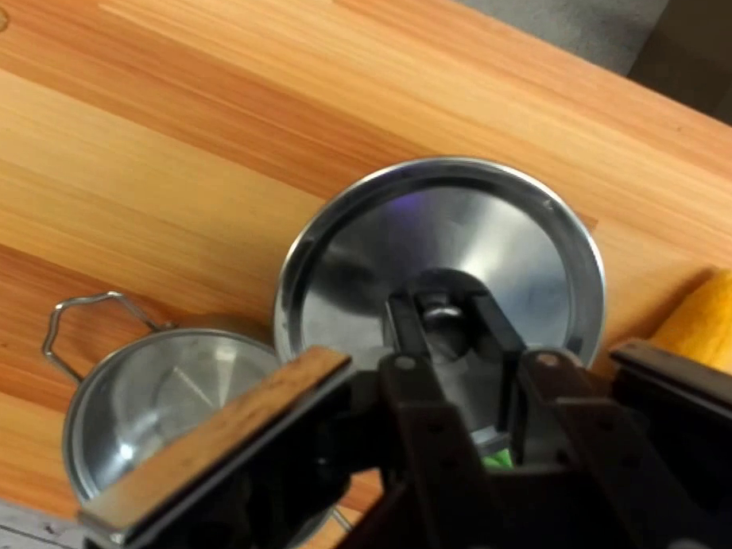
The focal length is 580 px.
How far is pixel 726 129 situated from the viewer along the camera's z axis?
0.675 feet

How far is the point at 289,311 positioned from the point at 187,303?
0.163ft

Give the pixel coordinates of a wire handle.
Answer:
[52,334]

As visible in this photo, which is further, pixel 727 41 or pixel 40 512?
pixel 727 41

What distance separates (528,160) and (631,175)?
38 millimetres

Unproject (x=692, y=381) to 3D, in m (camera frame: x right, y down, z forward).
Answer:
(0.065, 0.021, 0.118)

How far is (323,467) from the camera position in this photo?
4.79 inches

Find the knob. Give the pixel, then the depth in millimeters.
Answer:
(445, 338), 166 millimeters

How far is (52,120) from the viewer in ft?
0.647

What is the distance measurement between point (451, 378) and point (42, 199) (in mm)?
155

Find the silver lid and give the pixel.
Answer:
(439, 235)

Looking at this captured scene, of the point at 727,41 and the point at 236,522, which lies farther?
the point at 727,41

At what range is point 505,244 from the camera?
0.605 feet

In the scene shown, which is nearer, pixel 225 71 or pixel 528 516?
pixel 528 516

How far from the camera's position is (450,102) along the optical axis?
20.0cm

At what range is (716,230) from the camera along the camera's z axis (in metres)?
0.217

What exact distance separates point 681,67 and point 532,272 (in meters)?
0.576

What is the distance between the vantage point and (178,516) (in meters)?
0.083

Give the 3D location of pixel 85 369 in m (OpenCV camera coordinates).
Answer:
(-0.110, 0.037, 0.226)

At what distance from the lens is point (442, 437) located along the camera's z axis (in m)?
0.095
